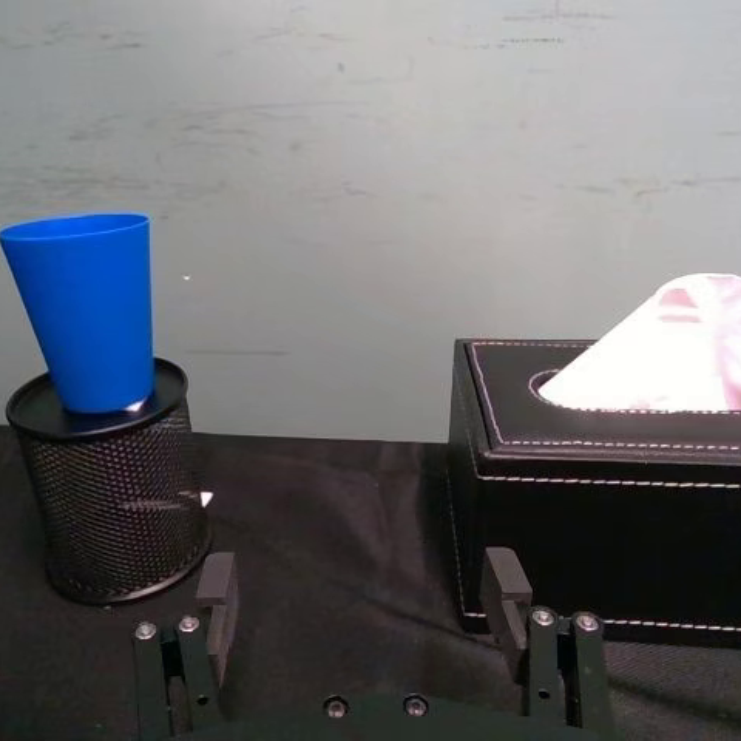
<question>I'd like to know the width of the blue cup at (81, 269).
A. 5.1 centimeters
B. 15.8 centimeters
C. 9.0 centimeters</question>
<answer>A</answer>
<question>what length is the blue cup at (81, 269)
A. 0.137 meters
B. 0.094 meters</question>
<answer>B</answer>
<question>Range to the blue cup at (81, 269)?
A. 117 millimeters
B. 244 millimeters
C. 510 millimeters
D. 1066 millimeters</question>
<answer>B</answer>
